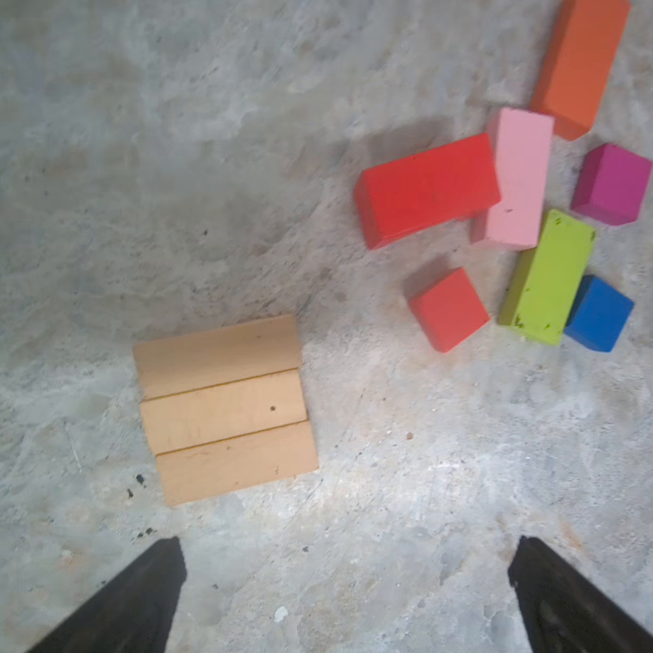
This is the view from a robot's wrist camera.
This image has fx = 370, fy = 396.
Question: To swap the blue cube located at 599,313 and the tan bars, which way should someone at the camera slide the tan bars, left or right?
Answer: right

Question: Which direction should the blue cube located at 599,313 be nudged, left or right, to bring it sideways toward the tan bars in the picture?
Answer: left

